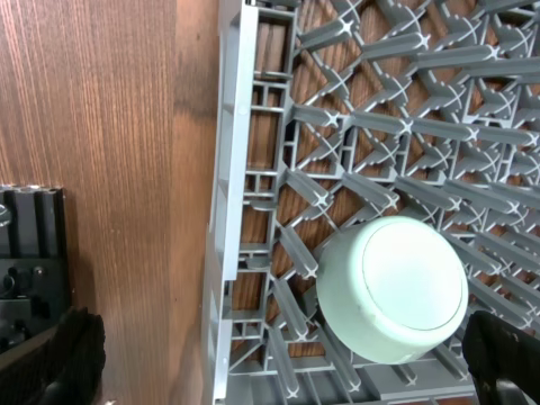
Could you check if point <255, 114> is closer to the camera than 20 cm?
=> Nope
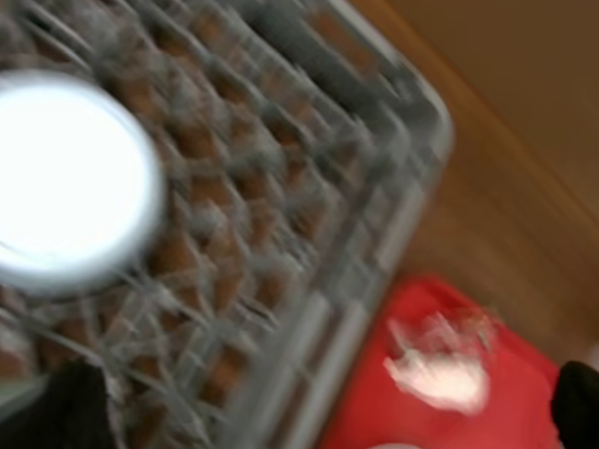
Could you check if point <91, 389> is closer to the camera than 5 cm?
=> Nope
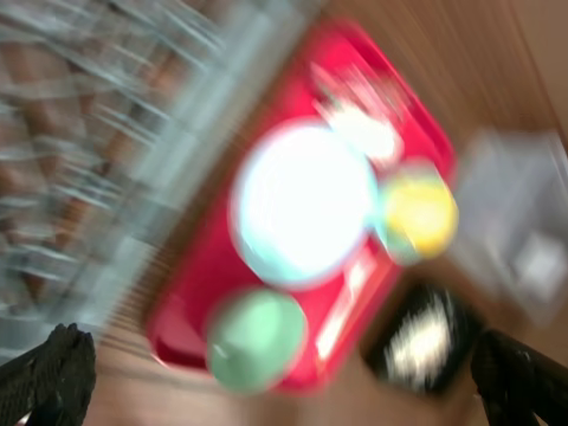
Could you check if point <152, 368> is closer to the camera than 90 cm?
=> Yep
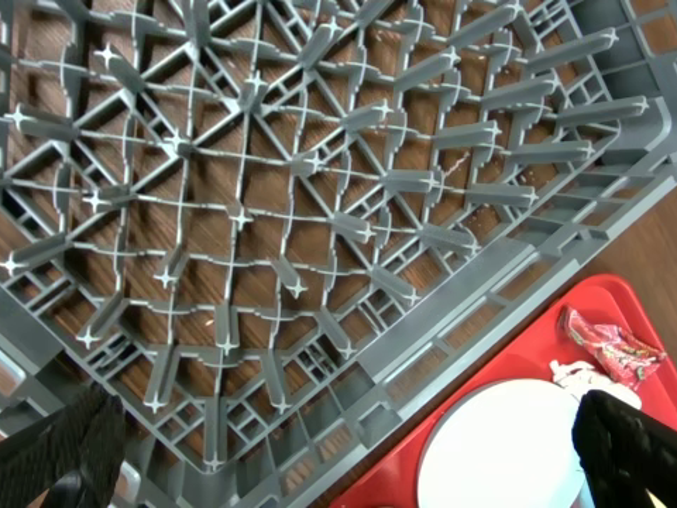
Could you check if point <264, 486> is closer to the camera than 20 cm?
=> Nope
